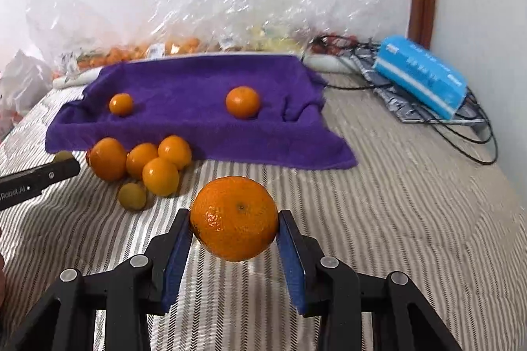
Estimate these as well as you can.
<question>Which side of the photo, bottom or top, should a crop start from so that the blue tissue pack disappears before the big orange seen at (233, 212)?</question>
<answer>top</answer>
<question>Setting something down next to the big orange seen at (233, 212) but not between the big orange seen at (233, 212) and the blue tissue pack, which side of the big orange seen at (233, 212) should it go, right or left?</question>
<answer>left</answer>
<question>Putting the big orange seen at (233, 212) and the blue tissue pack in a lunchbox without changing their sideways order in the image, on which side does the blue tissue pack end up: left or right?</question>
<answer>right</answer>
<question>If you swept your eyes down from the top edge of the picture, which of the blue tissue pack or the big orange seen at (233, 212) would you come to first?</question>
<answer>the blue tissue pack</answer>
